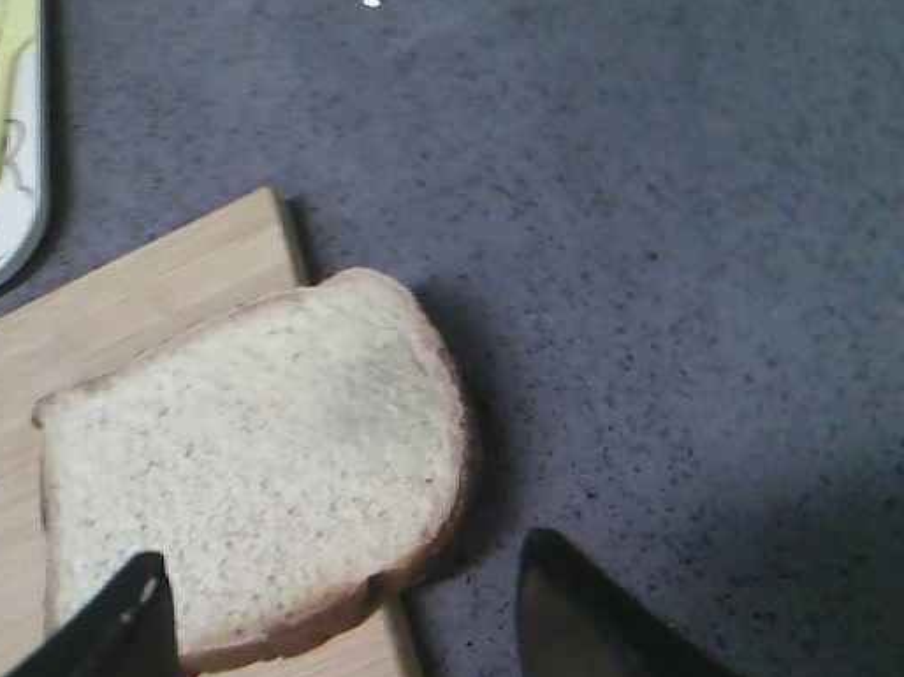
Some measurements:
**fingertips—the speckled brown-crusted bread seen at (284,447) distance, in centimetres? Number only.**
14.0

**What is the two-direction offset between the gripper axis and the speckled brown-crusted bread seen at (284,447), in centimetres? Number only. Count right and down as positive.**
(-1.9, 4.0)

